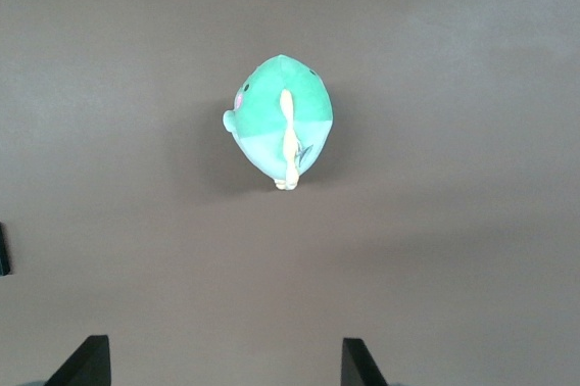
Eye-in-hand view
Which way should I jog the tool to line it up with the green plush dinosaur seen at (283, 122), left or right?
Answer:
Confirmed: right.
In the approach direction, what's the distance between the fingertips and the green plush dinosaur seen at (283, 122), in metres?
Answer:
That'd be 0.234m.
